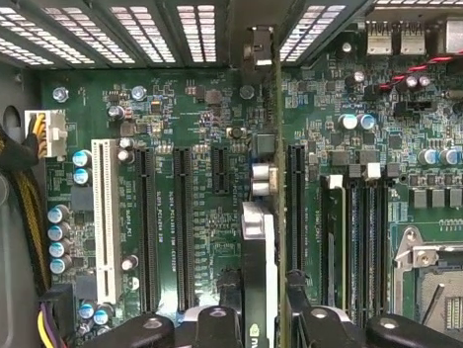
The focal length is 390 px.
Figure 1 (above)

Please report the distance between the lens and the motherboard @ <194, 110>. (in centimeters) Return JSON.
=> {"value_cm": 21.3}
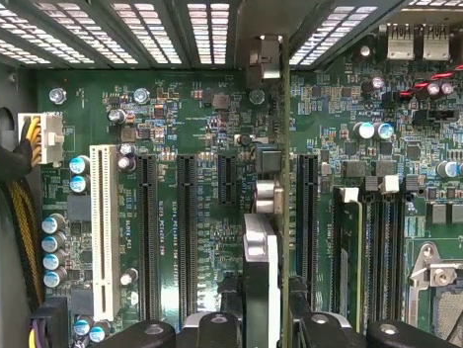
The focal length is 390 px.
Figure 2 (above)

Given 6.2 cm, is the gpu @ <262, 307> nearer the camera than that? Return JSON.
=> {"value": false}
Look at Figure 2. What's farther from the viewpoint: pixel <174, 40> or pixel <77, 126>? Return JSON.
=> {"value": "pixel <77, 126>"}
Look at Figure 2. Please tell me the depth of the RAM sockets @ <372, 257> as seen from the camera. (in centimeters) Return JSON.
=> {"value_cm": 20.4}
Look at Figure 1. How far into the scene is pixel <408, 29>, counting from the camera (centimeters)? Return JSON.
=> {"value_cm": 19.5}
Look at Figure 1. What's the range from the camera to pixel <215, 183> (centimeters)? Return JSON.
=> {"value_cm": 20.9}
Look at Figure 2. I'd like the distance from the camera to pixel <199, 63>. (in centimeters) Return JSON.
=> {"value_cm": 18.2}
